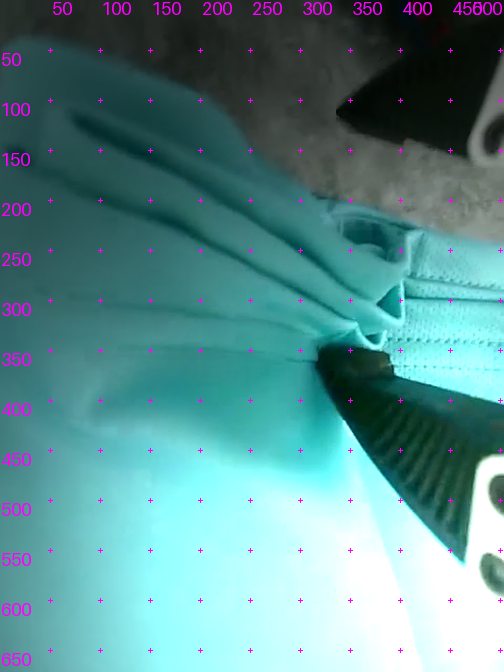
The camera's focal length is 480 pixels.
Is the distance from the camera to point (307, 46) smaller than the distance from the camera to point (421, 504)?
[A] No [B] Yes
[A]
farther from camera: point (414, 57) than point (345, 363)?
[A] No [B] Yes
[A]
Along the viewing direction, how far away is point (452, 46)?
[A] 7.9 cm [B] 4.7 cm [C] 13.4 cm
[A]
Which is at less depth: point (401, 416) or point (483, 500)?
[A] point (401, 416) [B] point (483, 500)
[B]
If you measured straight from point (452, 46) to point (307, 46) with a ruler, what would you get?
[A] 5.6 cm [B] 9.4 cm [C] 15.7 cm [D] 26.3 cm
[A]
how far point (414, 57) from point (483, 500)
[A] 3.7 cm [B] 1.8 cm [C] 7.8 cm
[C]
